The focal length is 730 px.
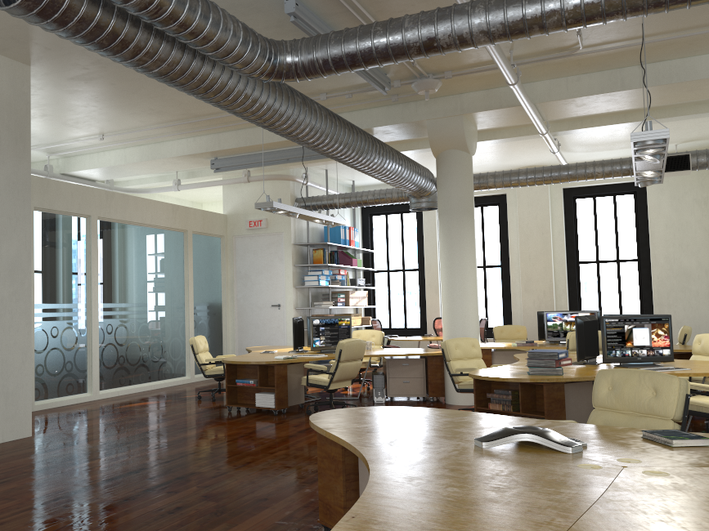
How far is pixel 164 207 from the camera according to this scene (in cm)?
1341

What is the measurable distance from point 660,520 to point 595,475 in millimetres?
649

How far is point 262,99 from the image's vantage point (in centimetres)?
690

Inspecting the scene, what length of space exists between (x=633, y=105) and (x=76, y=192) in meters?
8.26

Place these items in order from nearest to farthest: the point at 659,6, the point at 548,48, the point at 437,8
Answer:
the point at 659,6 → the point at 437,8 → the point at 548,48

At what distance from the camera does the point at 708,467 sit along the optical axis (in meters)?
3.42

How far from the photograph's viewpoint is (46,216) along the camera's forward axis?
10498mm

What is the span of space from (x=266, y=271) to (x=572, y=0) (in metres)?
10.7

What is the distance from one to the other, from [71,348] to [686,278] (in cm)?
1226

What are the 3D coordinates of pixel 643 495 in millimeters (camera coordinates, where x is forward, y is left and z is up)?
(2916, -1043, -847)

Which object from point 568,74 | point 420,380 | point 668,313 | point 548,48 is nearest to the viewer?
point 548,48

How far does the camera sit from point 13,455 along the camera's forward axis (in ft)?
22.6

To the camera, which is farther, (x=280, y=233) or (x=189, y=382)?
(x=280, y=233)

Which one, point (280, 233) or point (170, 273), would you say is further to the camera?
point (280, 233)

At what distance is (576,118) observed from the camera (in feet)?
41.6

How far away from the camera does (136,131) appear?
1147 cm

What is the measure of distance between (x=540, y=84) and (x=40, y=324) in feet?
25.9

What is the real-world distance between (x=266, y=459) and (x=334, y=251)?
9.60 meters

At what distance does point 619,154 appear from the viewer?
635 inches

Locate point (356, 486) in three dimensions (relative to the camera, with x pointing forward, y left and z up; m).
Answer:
(4.52, -0.01, -1.35)

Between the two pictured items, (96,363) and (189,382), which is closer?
(96,363)

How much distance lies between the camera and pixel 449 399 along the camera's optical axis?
11.0 m

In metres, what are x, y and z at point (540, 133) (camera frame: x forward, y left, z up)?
(11.85, -2.79, 2.03)
